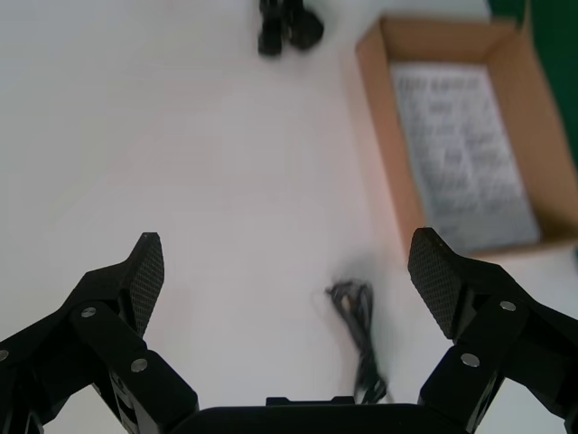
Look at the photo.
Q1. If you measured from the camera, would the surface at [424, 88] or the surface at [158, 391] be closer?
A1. the surface at [158, 391]

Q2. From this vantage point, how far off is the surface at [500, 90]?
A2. 49.1 centimeters

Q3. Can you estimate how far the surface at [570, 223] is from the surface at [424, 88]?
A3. 21.4 centimeters

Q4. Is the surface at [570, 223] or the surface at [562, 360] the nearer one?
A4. the surface at [562, 360]

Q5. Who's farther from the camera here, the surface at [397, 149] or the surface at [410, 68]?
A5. the surface at [410, 68]

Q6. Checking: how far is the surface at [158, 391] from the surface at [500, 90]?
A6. 53.6 centimeters

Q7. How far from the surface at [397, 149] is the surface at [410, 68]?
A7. 13.8 centimeters

